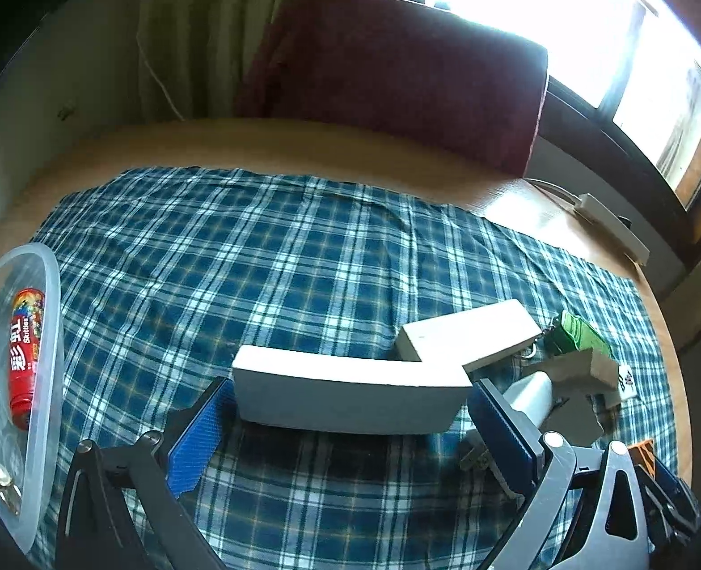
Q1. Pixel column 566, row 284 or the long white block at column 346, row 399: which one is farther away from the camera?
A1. pixel column 566, row 284

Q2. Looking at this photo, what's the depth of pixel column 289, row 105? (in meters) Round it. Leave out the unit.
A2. 0.38

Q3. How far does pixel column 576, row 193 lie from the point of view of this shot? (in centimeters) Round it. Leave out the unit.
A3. 50

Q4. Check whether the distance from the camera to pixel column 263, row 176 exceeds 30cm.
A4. no

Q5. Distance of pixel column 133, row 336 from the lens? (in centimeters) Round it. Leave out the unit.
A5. 11

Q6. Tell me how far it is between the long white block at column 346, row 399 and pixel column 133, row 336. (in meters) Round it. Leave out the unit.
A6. 0.12

